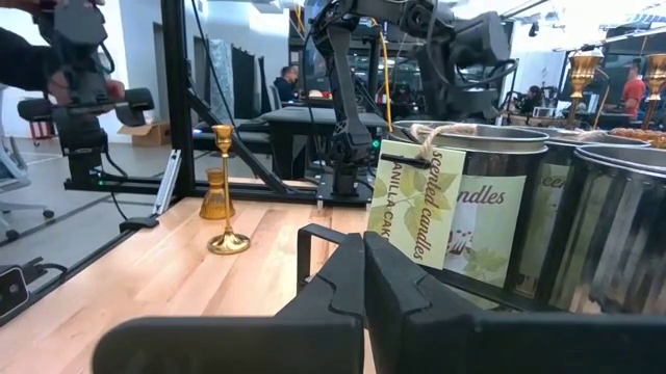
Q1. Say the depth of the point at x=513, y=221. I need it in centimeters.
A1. I'd estimate 14.9 cm.

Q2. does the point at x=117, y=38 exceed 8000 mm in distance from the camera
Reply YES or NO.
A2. NO

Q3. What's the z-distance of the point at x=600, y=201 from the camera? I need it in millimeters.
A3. It's 126 mm away.

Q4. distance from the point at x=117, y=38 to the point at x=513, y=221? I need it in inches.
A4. Roughly 226.5 in in a straight line.

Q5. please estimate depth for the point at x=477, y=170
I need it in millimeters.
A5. Roughly 139 mm.

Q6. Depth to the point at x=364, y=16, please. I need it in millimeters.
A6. The camera is 647 mm from the point at x=364, y=16.

